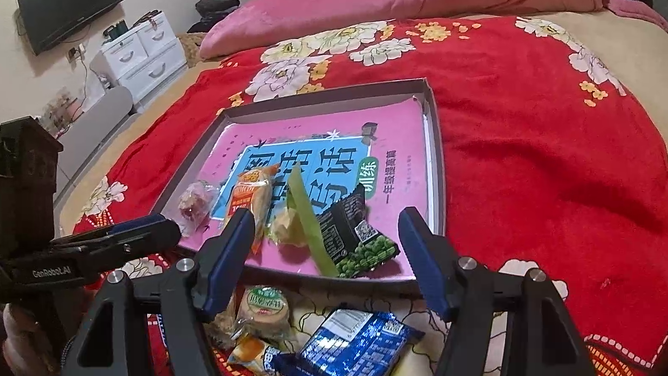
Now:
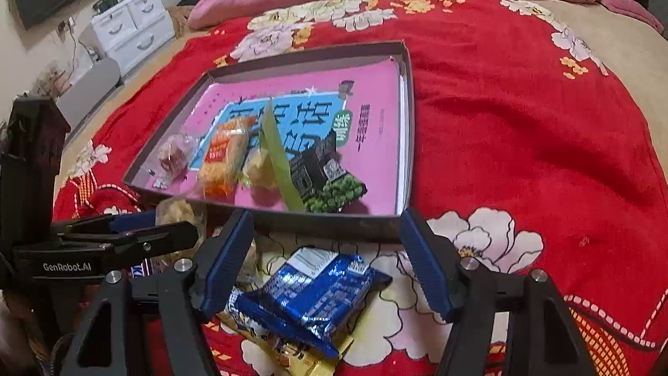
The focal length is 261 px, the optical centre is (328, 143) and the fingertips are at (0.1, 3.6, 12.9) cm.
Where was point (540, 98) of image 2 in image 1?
[564, 133]
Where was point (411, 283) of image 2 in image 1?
[443, 337]
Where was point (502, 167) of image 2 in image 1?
[529, 215]
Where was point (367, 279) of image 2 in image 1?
[402, 339]
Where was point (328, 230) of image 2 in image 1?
[359, 285]
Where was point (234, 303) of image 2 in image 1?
[270, 363]
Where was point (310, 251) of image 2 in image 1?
[345, 313]
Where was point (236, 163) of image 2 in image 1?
[261, 216]
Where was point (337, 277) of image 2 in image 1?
[372, 339]
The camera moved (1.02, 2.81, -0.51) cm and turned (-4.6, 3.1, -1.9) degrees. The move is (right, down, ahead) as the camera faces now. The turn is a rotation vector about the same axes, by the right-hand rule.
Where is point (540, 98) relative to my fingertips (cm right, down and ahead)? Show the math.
Match in image 1: (564, 133)
Lens distortion: too large to triangulate
Depth ≈ 18.9 cm
Right of the camera ≈ 20.6 cm
Down from the camera ≈ -4.4 cm
From the fingertips = (right, down, depth) - fingertips = (20.6, -4.4, 18.9) - (0.1, 3.6, 12.9) = (20.5, -8.0, 6.0) cm
Is that point where the fingertips would close? no
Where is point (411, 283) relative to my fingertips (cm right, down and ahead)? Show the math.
Match in image 1: (443, 337)
Lens distortion: too large to triangulate
Depth ≈ 13.1 cm
Right of the camera ≈ 4.8 cm
Down from the camera ≈ 8.2 cm
From the fingertips = (right, down, depth) - fingertips = (4.8, 8.2, 13.1) - (0.1, 3.6, 12.9) = (4.7, 4.6, 0.2) cm
Is that point where the fingertips would close? no
